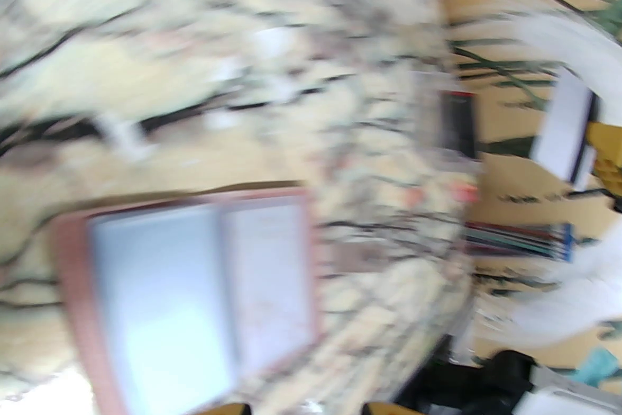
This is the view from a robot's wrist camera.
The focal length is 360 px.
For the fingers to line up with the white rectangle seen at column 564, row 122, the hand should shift 7.9in right.
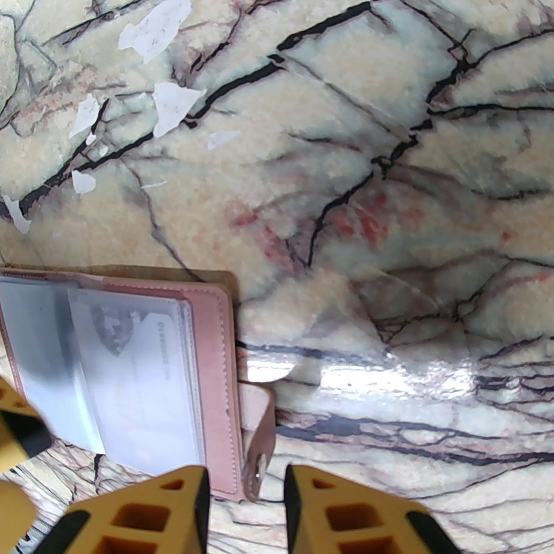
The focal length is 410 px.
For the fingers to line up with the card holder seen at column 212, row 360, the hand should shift 0.6in left.
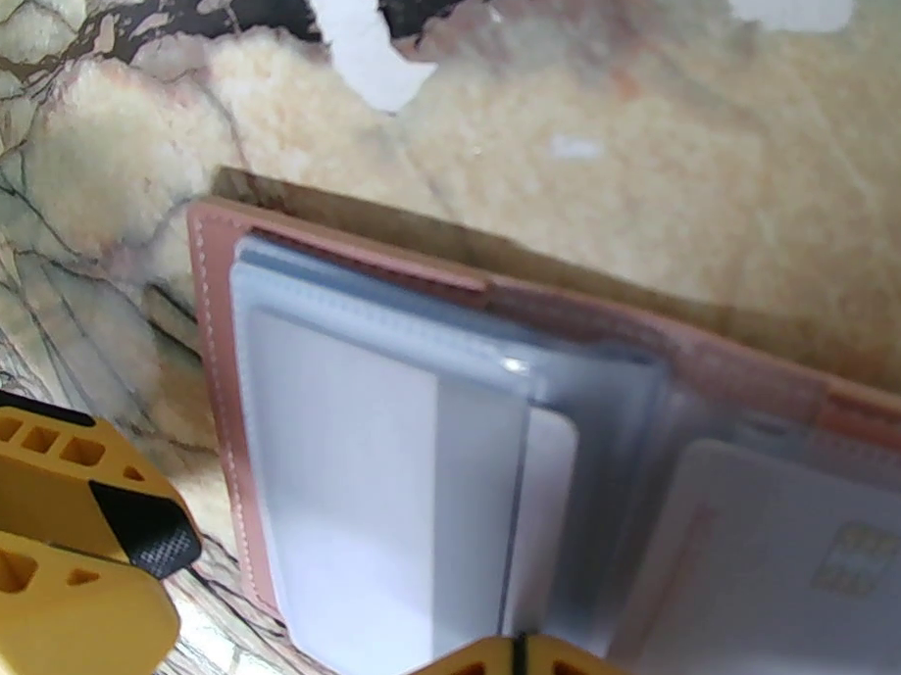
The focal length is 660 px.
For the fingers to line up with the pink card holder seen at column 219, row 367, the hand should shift 2.3in left.
